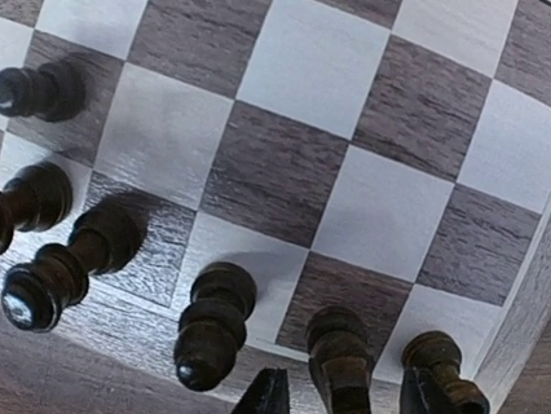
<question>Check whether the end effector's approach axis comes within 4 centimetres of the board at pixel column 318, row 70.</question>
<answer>no</answer>
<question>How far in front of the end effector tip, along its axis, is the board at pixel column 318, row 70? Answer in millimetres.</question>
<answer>About 44 millimetres.</answer>
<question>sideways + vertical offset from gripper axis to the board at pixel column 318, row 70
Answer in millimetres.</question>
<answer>Left by 6 millimetres and up by 64 millimetres.</answer>
